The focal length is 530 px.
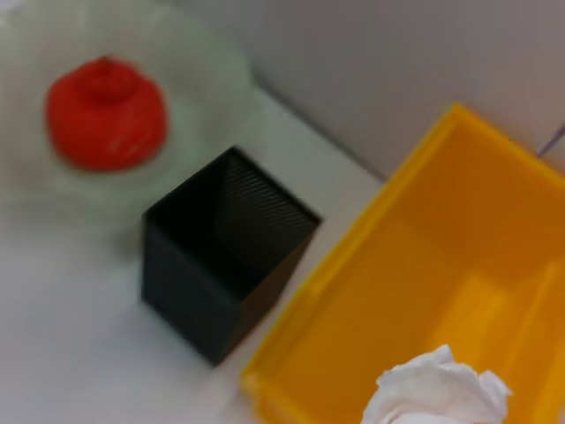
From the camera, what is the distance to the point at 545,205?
0.374 meters

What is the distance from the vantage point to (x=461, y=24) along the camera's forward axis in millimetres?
362

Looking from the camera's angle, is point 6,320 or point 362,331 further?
point 362,331

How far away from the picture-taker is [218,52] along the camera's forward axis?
1.453 ft

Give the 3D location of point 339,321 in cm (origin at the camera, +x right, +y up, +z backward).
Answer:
(3.7, -7.9, -39.4)

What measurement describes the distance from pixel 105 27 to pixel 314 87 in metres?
0.180

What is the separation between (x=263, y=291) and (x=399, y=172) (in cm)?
11.0

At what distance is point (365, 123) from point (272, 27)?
116 millimetres

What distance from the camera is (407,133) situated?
440mm

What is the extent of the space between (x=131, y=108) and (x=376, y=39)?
19.0 centimetres

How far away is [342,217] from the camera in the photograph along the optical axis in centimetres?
44.7

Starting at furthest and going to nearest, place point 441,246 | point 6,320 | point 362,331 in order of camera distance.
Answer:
point 441,246 > point 362,331 > point 6,320

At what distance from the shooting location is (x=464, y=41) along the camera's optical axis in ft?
1.204

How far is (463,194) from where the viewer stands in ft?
1.324

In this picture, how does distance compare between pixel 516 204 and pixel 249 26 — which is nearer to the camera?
pixel 516 204

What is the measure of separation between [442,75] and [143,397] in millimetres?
301

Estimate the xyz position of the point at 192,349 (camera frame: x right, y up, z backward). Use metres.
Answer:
(-0.064, -0.091, -0.359)

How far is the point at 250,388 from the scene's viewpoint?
29.9 cm

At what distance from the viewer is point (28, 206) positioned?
0.387m

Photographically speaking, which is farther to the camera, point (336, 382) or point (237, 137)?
point (237, 137)

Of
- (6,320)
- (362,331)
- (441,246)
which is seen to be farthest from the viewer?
(441,246)

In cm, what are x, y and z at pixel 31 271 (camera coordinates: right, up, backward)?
(-17.3, -3.9, -36.3)

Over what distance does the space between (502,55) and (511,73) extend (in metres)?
0.014
